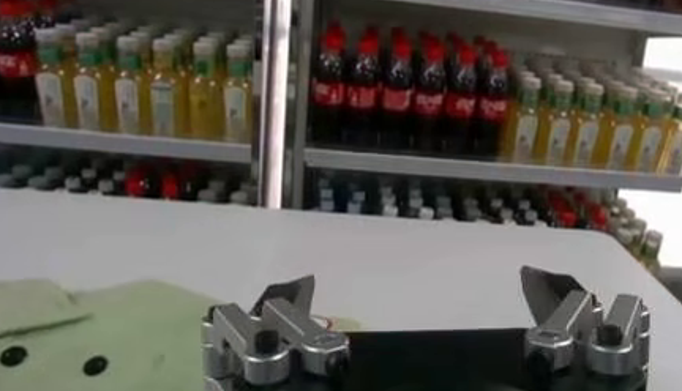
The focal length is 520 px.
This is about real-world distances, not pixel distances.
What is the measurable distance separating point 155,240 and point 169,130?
60.2 cm

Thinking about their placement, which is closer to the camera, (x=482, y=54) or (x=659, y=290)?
(x=659, y=290)

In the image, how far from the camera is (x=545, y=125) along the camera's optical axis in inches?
42.93

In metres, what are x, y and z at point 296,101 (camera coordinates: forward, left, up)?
(1.062, 0.087, 0.189)

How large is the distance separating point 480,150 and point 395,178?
0.915ft

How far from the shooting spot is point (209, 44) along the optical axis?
108.4 centimetres

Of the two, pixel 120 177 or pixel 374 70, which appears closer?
pixel 374 70

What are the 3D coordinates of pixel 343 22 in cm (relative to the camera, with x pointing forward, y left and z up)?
(132.8, -0.8, 44.2)

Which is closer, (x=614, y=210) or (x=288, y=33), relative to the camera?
(x=288, y=33)

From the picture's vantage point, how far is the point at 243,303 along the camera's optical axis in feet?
1.565

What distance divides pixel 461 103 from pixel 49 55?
2.709 ft

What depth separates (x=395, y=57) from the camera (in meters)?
1.072

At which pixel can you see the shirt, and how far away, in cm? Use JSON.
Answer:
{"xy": [40, 341], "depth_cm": 36.6}

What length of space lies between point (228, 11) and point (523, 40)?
0.778 meters

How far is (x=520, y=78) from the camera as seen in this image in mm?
1096

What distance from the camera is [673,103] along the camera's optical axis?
1.073 meters

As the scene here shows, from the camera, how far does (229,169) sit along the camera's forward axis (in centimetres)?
133.7

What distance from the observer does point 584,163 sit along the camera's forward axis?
1.117 metres
